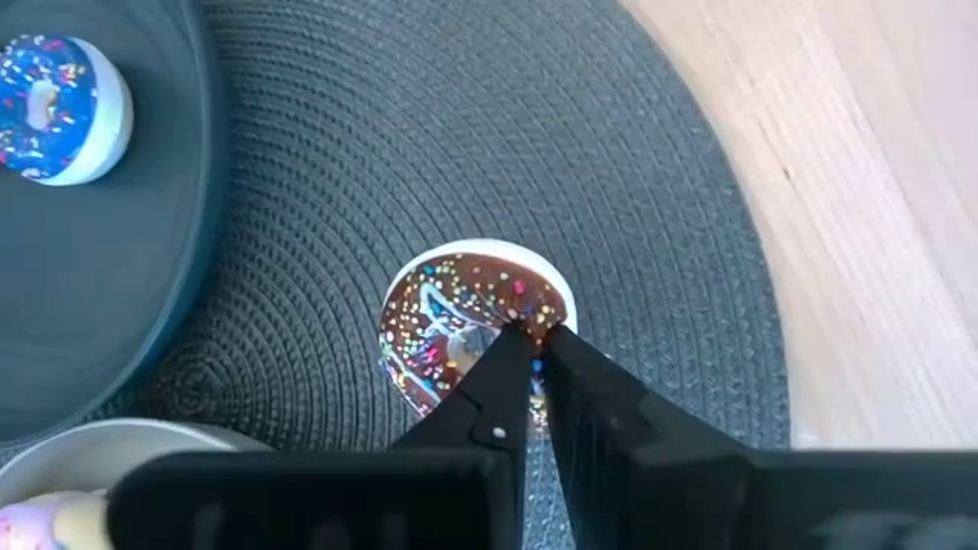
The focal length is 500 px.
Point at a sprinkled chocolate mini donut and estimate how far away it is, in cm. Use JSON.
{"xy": [457, 320], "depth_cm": 10.9}
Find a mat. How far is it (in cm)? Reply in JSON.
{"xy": [642, 229], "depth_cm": 13.7}
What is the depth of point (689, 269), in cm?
13.4
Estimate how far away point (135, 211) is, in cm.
17.4
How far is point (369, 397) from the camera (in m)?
0.16
